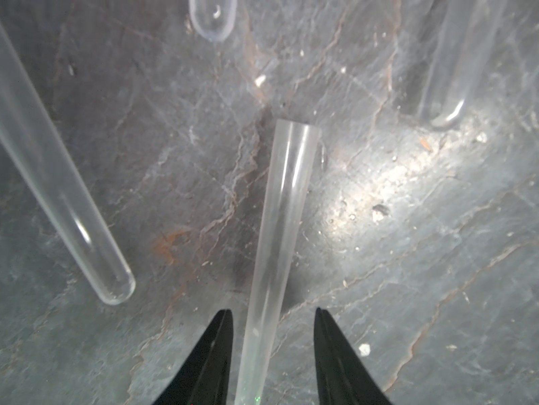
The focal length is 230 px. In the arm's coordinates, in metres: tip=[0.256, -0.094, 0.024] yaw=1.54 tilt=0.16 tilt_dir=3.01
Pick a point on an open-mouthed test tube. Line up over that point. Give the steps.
Open-mouthed test tube: at (277, 246)
Spot straight below the gripper: (271, 298)
Error right in the image ≈ 0.002 m
Error up in the image ≈ 0.027 m
Image right, in the arm's axes = (cos(yaw), sin(yaw)) = (cos(1.54), sin(1.54)) = (0.031, 1.000)
Image up, in the arm's axes = (-sin(yaw), cos(yaw)) = (-1.000, 0.031)
Move = error right × image right + error up × image up = 0.002 × (0.031, 1.000) + 0.027 × (-1.000, 0.031) = (-0.027, 0.003) m
New position = tip + move = (0.256, -0.094) + (-0.027, 0.003) = (0.229, -0.091) m
Distance to move = √((-0.027)² + 0.003²) = 0.027 m
Lined up already (within 0.02 m)? 0.027 ≥ 0.02, so no
